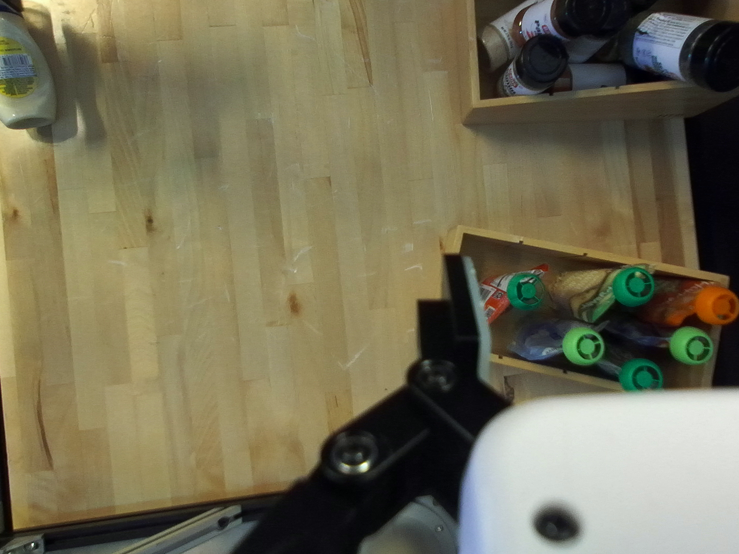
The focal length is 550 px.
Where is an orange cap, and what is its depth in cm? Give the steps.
Location: (717, 303)
Opposite edges: (717, 285), (717, 324)
Span in the image = 324 − 285 = 39 px
Real span ≈ 3.2 cm
Depth = focal length × real span ÷ span in the image = 550 × 3.2 ÷ 39 = 45.1 cm
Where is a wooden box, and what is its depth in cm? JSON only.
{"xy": [661, 100], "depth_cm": 55.8}
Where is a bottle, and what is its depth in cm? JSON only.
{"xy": [12, 74], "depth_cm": 52.9}
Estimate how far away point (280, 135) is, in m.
0.592
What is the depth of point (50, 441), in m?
0.566
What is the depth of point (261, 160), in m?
0.590
